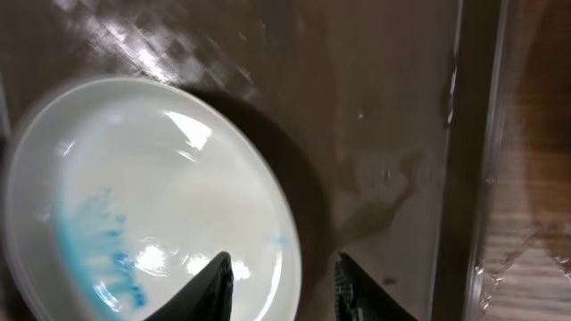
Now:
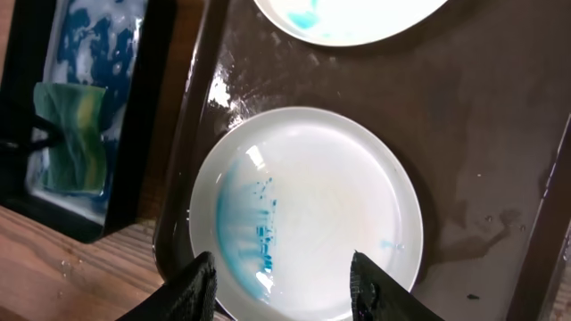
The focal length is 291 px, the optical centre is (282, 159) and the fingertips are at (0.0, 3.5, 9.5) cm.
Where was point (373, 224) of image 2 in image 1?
[247, 217]
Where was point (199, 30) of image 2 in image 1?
out of view
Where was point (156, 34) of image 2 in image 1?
out of view
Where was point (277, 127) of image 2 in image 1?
[89, 114]
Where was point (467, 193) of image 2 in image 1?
[351, 147]
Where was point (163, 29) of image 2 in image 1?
out of view
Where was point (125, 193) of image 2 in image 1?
out of view
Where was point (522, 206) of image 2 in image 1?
[424, 145]
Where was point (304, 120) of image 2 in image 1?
[124, 96]
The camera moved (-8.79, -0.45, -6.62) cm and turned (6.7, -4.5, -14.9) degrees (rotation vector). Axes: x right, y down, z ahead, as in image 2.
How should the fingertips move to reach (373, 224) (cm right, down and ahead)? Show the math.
Same point in image 1: (247, 217)
Lens distortion: small
Corrected for the turn = (247, 217) rotated by (-6.7, 4.5, 14.9) degrees = (251, 244)
Disparity in x = 251 − 373 = -122 px
Pixels from centre = 251 − 282 = -31 px
Depth = (focal length × move right − pixels from centre × move ahead) ÷ disparity = (291 × (-8.79) − (-31) × (-6.62)) ÷ (-122) = (-2557.89 − 205.22) ÷ (-122) = -2763.11 ÷ (-122) = 22.6 cm
Right of the camera = (x − centre x) × depth ÷ focal length = (373 − 282) × 22.6 ÷ 291 = 7.1 cm
Down from the camera = (y − centre y) × depth ÷ focal length = (224 − 159) × 22.6 ÷ 291 = 5.0 cm
From the fingertips = (right, down, depth) − fingertips = (7.1, 5.0, 22.6) − (0.0, 3.5, 9.5) = (7.1, 1.5, 13.1) cm
Is that point where the fingertips would close? no
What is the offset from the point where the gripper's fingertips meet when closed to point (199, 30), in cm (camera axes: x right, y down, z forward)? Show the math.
Same point in image 1: out of view, so can't triangulate
Depth ≈ 26.8 cm
Right of the camera ≈ -7.8 cm
Down from the camera ≈ -12.0 cm
From the fingertips = (right, down, depth) − fingertips = (-7.8, -12.0, 26.8) − (0.0, 3.5, 9.5) = (-7.8, -15.5, 17.3) cm
Is that point where the fingertips would close? no
